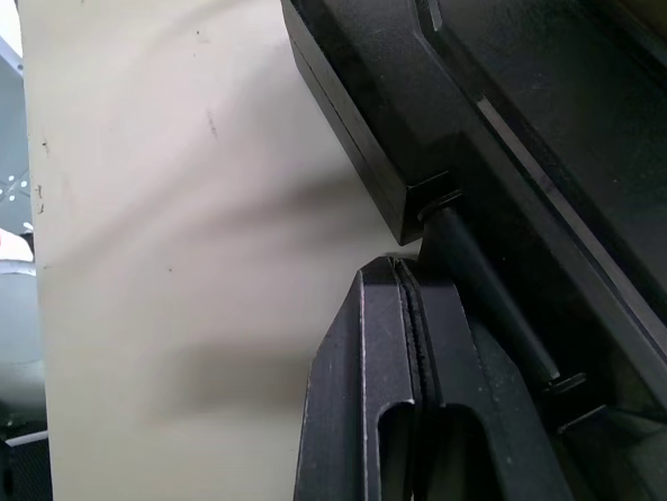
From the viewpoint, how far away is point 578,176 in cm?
7.1

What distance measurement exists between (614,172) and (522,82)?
0.073ft

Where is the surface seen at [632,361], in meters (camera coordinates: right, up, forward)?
(0.042, -0.016, 0.062)

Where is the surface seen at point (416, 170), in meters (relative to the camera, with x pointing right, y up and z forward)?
(0.015, 0.014, 0.079)

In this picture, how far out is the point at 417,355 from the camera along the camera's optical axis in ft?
0.213

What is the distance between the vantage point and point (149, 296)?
110mm

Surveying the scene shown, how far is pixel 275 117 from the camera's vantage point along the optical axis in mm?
125

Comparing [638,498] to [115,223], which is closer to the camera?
[638,498]

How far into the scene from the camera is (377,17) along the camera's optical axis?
9.1cm

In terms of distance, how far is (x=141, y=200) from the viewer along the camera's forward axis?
0.121 m

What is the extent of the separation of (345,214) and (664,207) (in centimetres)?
6.4

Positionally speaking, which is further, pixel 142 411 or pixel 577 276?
pixel 142 411

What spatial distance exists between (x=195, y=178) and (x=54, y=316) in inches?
1.99

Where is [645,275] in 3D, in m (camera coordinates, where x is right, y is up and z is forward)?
(0.045, -0.004, 0.064)

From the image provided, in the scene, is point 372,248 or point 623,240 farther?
point 372,248

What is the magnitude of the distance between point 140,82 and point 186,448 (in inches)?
4.32

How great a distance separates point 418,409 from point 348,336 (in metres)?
0.015

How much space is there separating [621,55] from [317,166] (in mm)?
68

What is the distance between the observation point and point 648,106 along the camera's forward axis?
0.244 feet

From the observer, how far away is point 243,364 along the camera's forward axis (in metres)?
0.099

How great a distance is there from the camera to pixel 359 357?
0.063 meters
